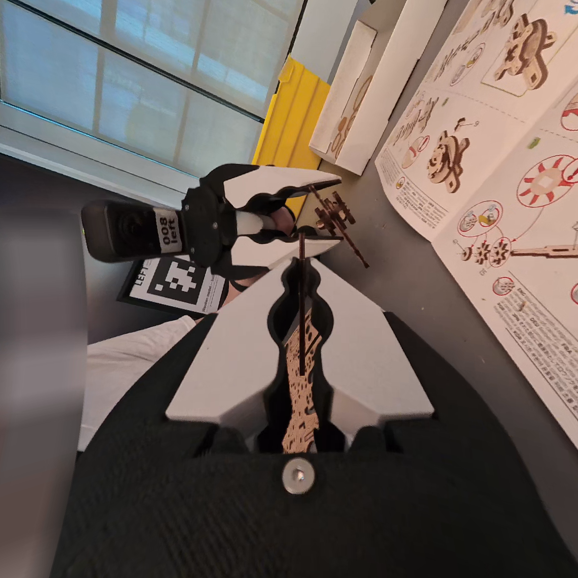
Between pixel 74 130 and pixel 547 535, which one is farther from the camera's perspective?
pixel 74 130

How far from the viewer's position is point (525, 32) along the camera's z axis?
4.82 inches

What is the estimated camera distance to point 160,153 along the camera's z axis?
262.2cm

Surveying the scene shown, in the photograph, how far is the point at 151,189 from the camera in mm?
2535

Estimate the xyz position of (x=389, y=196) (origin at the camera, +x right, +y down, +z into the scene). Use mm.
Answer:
(75, -69, 199)

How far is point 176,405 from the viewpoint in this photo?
0.225 ft

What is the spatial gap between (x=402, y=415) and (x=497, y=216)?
4.67 inches

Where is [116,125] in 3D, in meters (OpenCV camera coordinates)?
(-1.501, -1.444, 2.484)

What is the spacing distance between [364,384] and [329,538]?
3.3cm

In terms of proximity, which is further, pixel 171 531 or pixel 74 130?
pixel 74 130

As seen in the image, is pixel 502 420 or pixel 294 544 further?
pixel 502 420

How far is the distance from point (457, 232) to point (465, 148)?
0.047 m

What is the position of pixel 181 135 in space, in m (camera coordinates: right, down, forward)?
(-0.970, -1.410, 2.562)

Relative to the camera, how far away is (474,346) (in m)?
0.126

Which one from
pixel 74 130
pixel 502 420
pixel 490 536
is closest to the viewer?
pixel 490 536

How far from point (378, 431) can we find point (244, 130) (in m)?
2.965

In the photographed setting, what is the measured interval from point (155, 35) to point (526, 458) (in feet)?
10.311

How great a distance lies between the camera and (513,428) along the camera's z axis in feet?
0.337

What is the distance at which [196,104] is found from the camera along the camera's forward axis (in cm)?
244.2

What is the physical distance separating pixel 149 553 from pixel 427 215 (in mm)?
185

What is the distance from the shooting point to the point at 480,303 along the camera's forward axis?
12.5 cm

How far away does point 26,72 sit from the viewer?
224.5 centimetres

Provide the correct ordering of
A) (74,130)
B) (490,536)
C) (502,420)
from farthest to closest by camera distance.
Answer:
1. (74,130)
2. (502,420)
3. (490,536)
